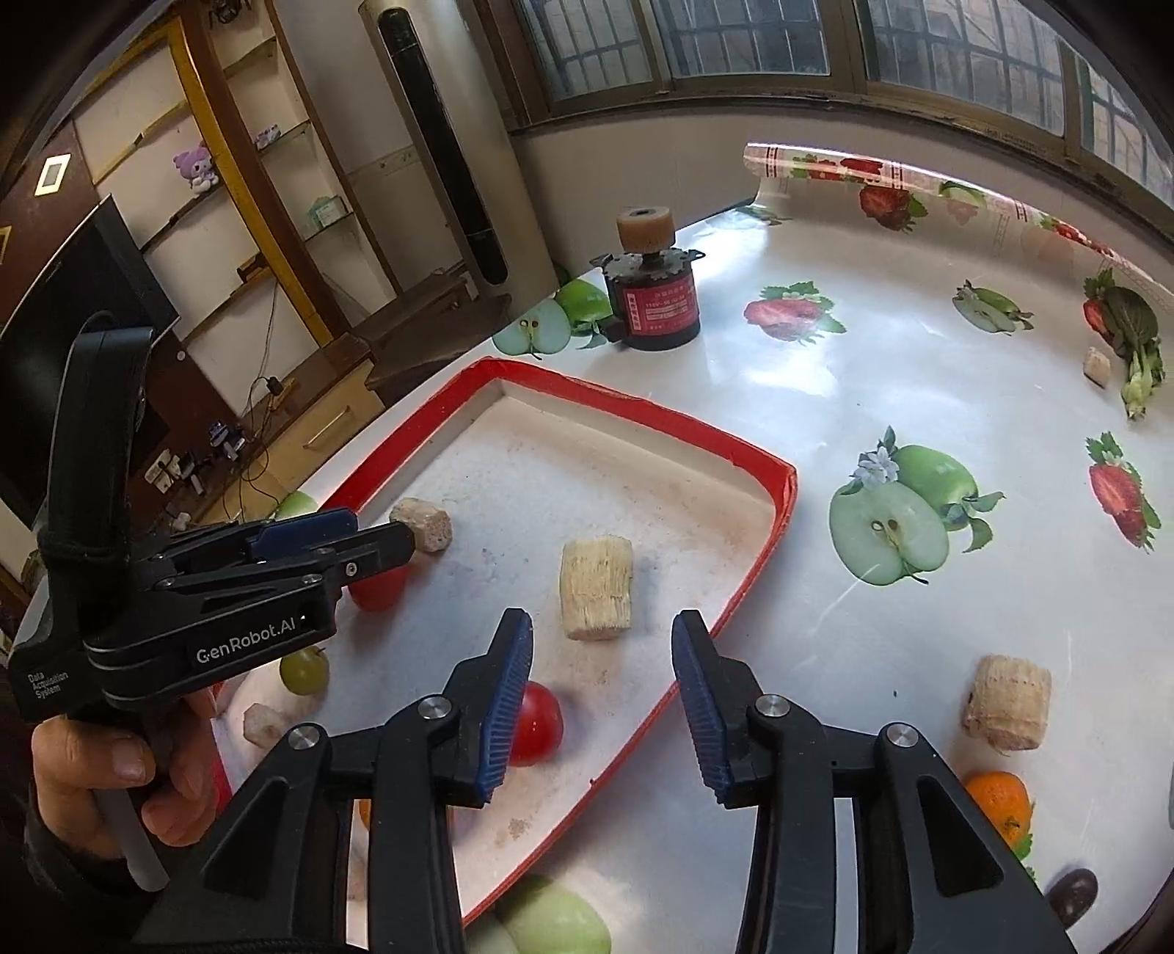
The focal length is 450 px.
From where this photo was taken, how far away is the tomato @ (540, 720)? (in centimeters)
13.6 cm.
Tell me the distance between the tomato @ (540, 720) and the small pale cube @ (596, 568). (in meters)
0.058 m.
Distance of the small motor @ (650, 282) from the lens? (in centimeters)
24.6 cm.
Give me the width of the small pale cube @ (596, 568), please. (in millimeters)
26 mm.
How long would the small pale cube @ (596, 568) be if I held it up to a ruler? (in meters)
0.037 m.
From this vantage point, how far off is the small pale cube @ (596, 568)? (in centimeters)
16.3 cm.
